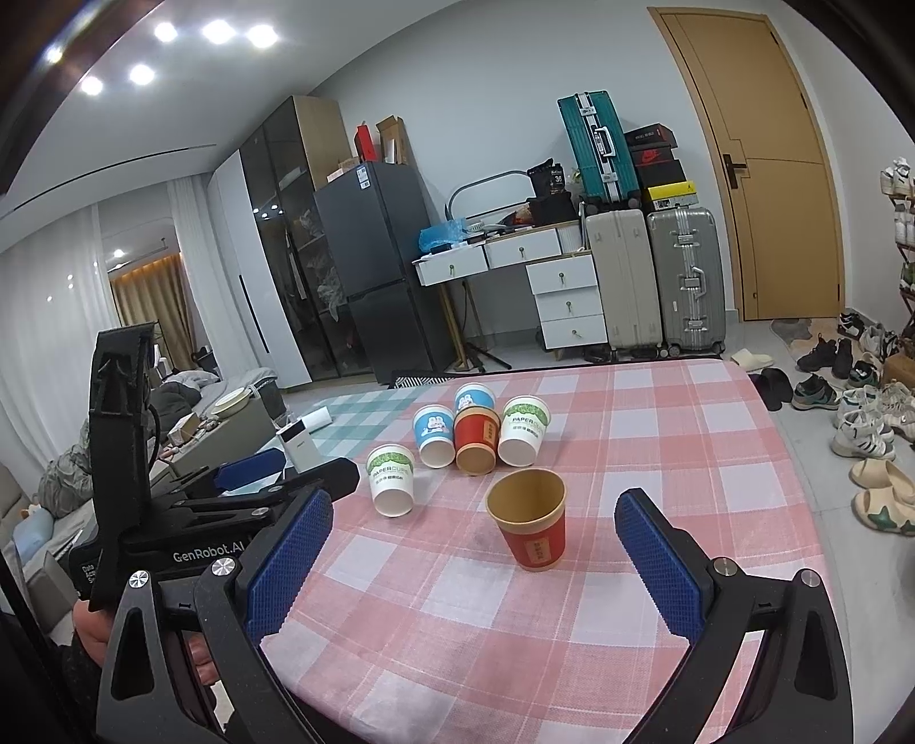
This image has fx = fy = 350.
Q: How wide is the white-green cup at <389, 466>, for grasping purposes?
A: 2.3in
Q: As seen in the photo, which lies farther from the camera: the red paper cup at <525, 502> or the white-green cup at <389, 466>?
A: The white-green cup
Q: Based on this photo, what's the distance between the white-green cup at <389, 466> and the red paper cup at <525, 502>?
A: 8.1in
